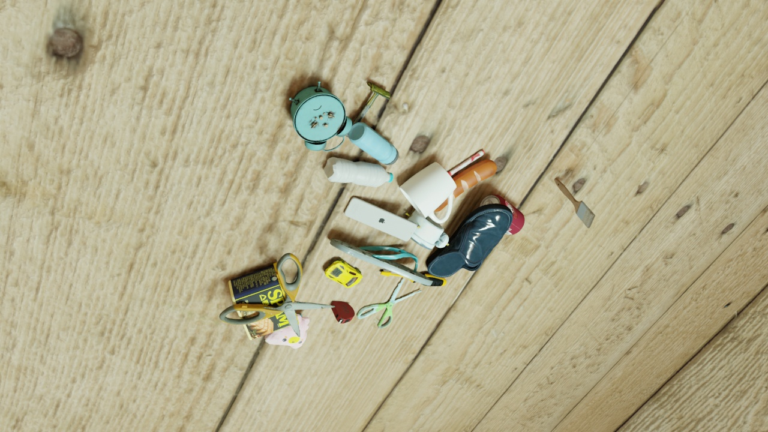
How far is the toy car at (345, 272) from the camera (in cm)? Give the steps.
Edge pixels: (329, 263), (358, 282)
Real span across the line of sight ≈ 7.6 cm
Span in pixels = sqrt((358 - 329)^2 + (282 - 263)^2) = 35 px
Focal length ≈ 550 px
Depth = focal length * real span / span in pixels = 550 * 7.6 / 35 = 119.4 cm
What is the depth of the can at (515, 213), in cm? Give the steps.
Edge pixels: (487, 195), (519, 231)
Real span across the line of sight ≈ 10.9 cm
Span in pixels = sqrt((519 - 487)^2 + (231 - 195)^2) = 48 px
Depth = focal length * real span / span in pixels = 550 * 10.9 / 48 = 124.9 cm
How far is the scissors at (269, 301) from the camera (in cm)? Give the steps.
Edge pixels: (220, 319), (299, 260)
Real span across the line of sight ≈ 18.9 cm
Span in pixels = sqrt((299 - 220)^2 + (319 - 260)^2) = 99 px
Depth = focal length * real span / span in pixels = 550 * 18.9 / 99 = 105.0 cm
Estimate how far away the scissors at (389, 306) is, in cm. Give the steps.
Edge pixels: (356, 315), (404, 279)
Real span across the line of sight ≈ 14.6 cm
Span in pixels = sqrt((404 - 356)^2 + (315 - 279)^2) = 60 px
Depth = focal length * real span / span in pixels = 550 * 14.6 / 60 = 133.8 cm
